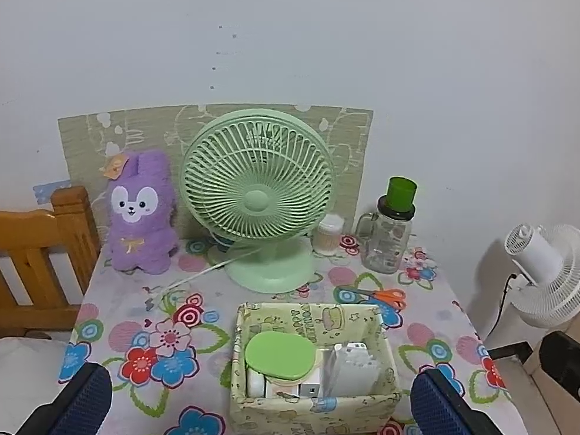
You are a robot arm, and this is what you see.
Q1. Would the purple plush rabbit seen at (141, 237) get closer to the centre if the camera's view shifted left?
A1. yes

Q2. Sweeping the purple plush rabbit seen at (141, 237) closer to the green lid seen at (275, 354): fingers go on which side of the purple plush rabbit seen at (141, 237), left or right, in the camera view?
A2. left

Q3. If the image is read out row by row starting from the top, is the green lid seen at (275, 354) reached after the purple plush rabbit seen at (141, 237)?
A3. yes

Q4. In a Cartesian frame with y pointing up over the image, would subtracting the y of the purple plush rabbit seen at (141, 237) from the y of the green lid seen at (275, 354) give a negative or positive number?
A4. negative

